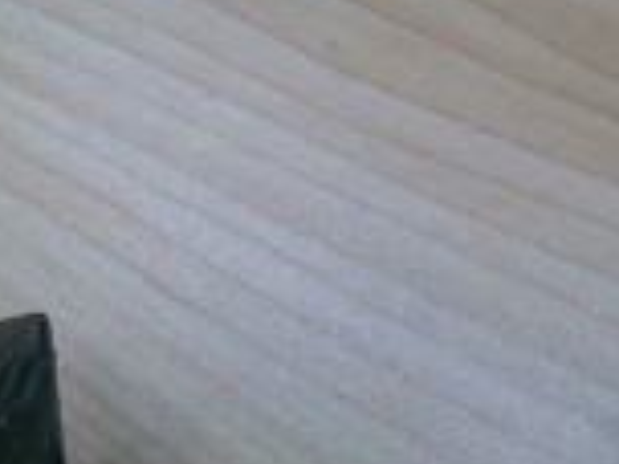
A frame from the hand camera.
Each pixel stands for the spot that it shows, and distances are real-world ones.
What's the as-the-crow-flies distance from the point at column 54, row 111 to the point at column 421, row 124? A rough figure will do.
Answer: 0.06m
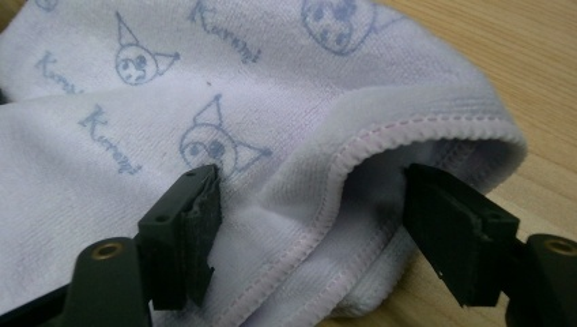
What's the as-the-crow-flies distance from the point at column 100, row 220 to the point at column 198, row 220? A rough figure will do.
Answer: 0.05m
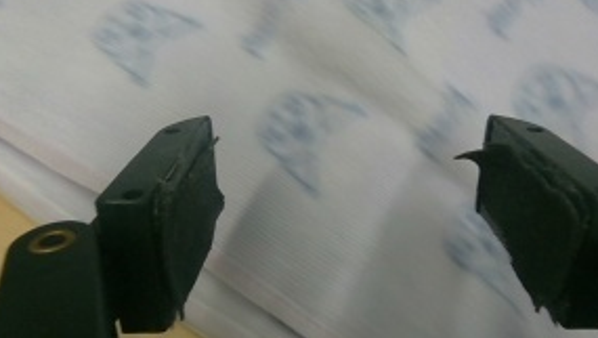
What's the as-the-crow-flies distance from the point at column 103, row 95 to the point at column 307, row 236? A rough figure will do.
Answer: 0.08m
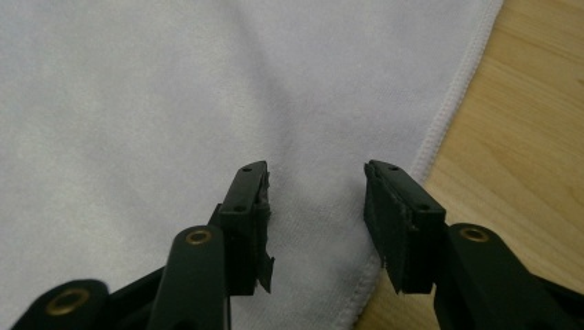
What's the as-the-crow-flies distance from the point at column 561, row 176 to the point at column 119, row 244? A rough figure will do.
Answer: 0.17m
